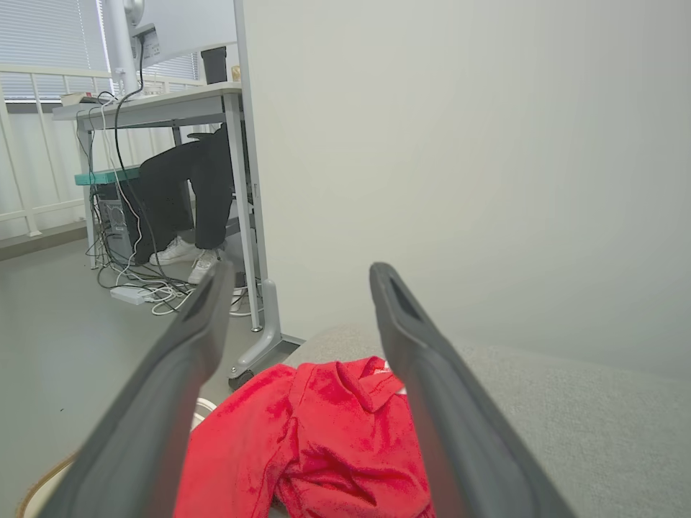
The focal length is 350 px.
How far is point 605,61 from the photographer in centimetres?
53.1

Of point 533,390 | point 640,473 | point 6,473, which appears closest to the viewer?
point 640,473

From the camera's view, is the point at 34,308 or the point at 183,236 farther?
the point at 183,236

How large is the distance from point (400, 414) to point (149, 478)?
276 mm

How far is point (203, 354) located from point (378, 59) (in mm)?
718

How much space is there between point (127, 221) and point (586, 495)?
74.20 inches

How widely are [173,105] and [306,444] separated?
119.0 centimetres

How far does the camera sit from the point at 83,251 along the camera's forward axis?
2099 millimetres

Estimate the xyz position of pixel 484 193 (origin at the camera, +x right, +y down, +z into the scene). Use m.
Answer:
(0.251, -0.120, 0.661)

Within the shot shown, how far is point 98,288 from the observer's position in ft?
5.098

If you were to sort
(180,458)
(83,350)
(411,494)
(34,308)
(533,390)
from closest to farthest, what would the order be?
(180,458) → (411,494) → (533,390) → (83,350) → (34,308)

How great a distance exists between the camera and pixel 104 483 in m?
0.050

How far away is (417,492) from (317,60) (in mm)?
751

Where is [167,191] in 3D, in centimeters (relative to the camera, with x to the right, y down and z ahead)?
(-86.5, -33.1, 163.8)

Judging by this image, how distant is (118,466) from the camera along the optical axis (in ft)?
0.172

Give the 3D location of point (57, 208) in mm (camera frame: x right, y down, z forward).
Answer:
(-1990, -344, 2232)

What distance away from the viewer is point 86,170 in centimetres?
158.2

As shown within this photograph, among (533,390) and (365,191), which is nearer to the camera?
(533,390)

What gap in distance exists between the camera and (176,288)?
1.465m

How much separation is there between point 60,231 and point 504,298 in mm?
2745

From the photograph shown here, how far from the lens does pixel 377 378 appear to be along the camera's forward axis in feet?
1.141

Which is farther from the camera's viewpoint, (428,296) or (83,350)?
(83,350)

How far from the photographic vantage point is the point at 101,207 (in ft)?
5.476
